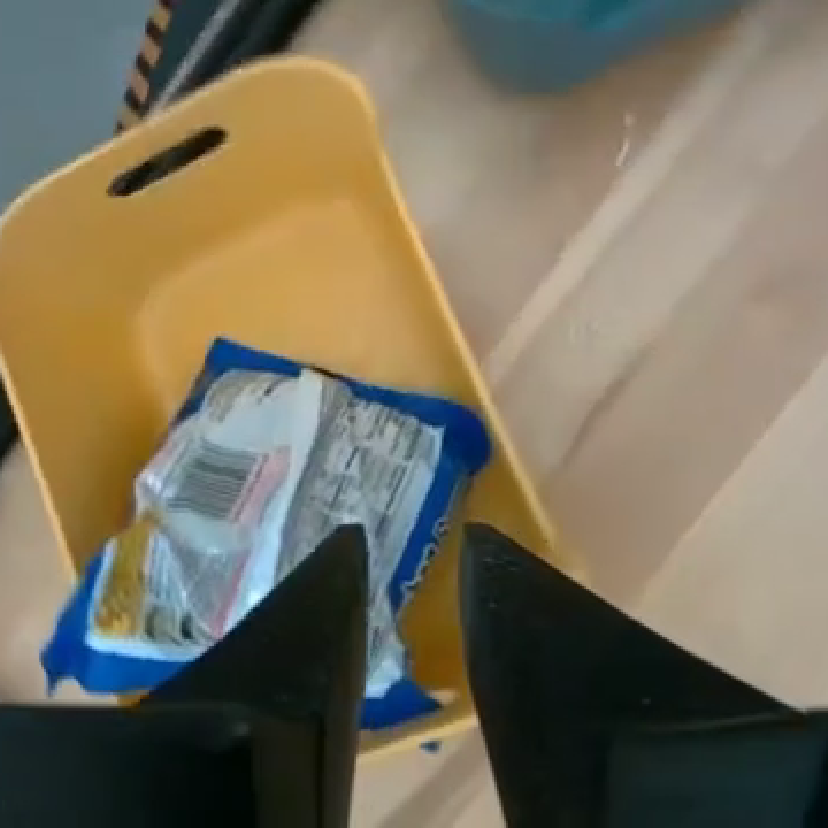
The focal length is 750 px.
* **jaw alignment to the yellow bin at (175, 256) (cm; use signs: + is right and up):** -8, 2
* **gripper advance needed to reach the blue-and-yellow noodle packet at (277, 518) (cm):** 10
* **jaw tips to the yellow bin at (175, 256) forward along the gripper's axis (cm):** 20
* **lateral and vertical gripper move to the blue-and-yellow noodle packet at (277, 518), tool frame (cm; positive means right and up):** -3, -4
